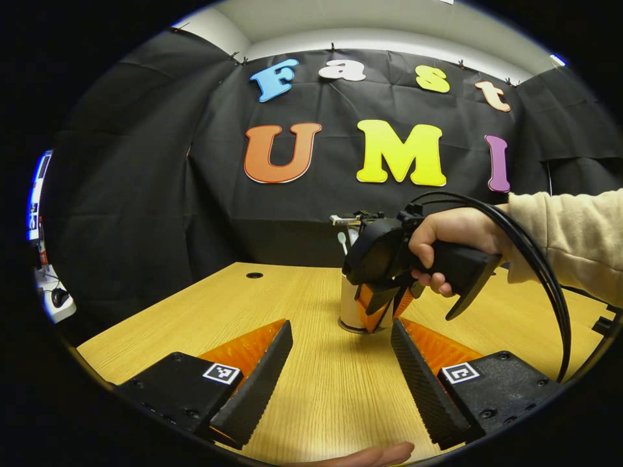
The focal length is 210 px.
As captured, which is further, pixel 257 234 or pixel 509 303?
pixel 257 234

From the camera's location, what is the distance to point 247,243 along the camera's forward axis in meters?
0.72

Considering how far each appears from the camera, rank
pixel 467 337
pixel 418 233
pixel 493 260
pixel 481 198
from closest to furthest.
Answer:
pixel 493 260
pixel 418 233
pixel 467 337
pixel 481 198

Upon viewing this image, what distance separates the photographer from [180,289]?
60.3 centimetres

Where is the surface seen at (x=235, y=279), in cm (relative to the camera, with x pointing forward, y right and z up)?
(53.3, -21.6, -14.3)

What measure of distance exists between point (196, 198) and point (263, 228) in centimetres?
29.1

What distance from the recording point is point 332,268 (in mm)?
705

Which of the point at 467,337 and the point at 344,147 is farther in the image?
the point at 344,147

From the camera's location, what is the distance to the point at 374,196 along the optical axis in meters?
0.69

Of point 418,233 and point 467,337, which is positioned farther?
point 467,337

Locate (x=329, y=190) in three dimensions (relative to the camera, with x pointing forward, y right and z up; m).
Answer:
(0.702, 0.059, 0.171)

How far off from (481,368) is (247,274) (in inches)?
24.02

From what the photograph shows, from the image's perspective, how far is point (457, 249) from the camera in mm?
149

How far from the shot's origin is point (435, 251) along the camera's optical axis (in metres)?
0.17

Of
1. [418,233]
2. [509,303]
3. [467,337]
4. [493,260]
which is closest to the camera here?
[493,260]

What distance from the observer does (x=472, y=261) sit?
0.427ft

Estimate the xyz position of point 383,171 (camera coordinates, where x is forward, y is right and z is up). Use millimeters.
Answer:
(683, 256, 259)

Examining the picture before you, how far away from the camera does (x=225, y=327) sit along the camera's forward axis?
0.29 m

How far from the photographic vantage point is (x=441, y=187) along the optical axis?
65.1 cm

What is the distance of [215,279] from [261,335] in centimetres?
46.0

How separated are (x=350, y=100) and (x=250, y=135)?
43.5cm

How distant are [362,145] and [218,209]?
0.59 m

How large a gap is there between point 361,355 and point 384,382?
66 mm
